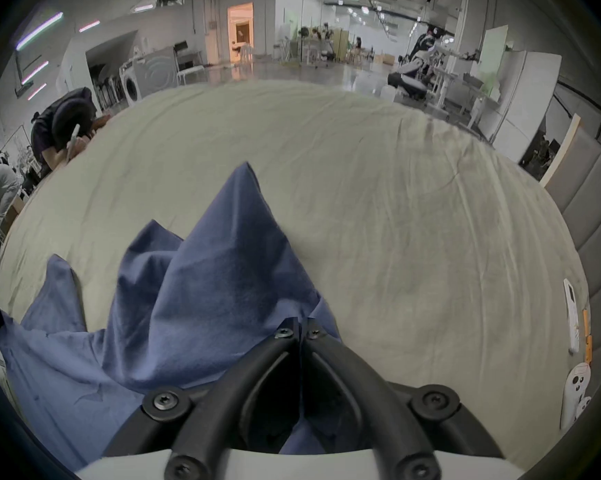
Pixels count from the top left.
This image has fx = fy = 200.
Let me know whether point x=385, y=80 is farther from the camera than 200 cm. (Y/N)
Y
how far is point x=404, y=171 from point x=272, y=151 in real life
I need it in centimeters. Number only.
17.7
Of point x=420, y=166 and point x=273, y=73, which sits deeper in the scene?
point x=273, y=73
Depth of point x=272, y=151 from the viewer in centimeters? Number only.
23.6
